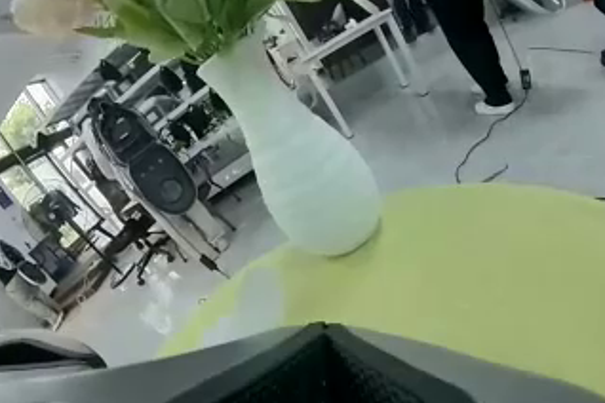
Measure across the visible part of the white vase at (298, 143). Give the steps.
Real size ≈ 7.2 cm
Edge pixels: (254, 170), (329, 125)
Size in the image = √((329 − 254)² + (170 − 125)²) = 87 px
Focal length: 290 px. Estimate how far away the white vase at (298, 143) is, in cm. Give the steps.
Distance = focal length × real size ÷ size in the image = 290 × 7.2 ÷ 87 = 24.0 cm
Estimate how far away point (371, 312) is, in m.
0.198
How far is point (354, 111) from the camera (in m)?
2.862
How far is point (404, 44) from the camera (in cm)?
207.1
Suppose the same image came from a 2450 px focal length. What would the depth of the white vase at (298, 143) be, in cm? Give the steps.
Distance = focal length × real size ÷ size in the image = 2450 × 7.2 ÷ 87 = 202.8 cm
